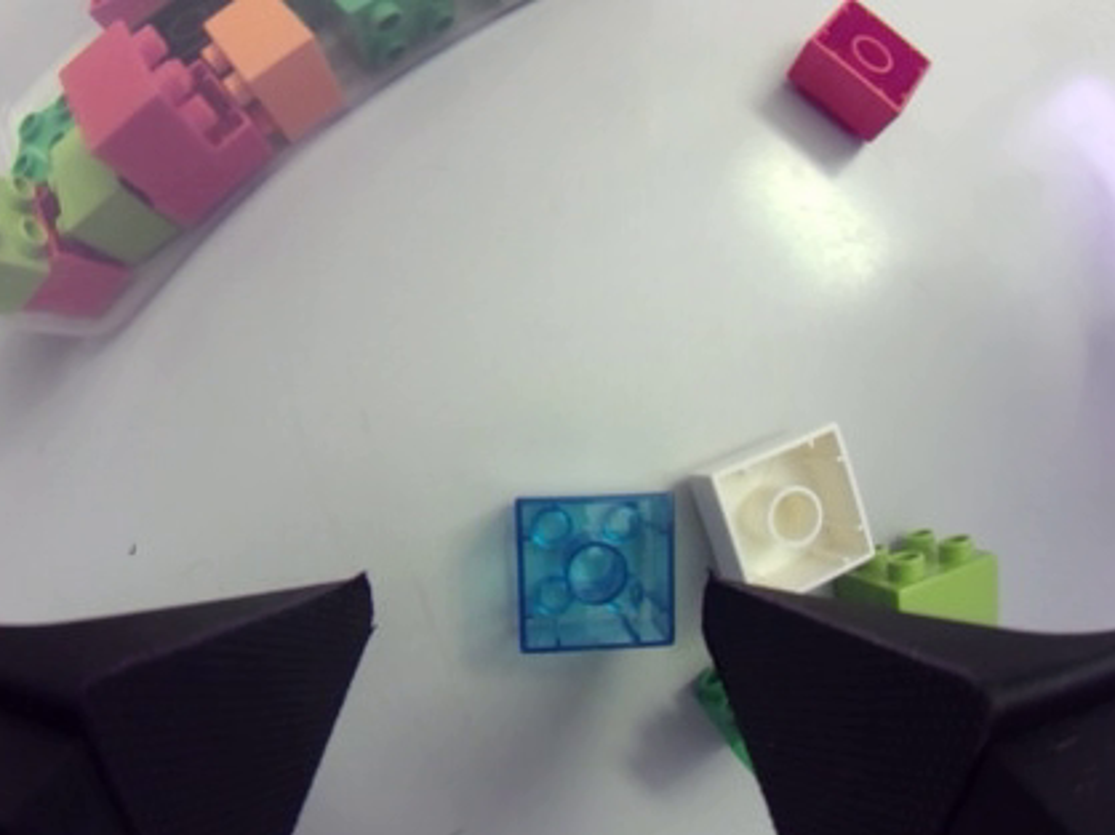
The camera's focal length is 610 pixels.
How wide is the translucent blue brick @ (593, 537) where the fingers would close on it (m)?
0.031 meters, roughly.
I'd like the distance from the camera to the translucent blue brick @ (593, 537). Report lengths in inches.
The depth is 4.8 inches.
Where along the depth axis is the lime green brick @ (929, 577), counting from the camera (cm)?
I'd say 11.0 centimeters.
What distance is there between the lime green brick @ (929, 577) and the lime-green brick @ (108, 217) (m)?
About 0.200 meters apart.
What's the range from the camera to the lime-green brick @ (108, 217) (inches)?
The depth is 4.1 inches.
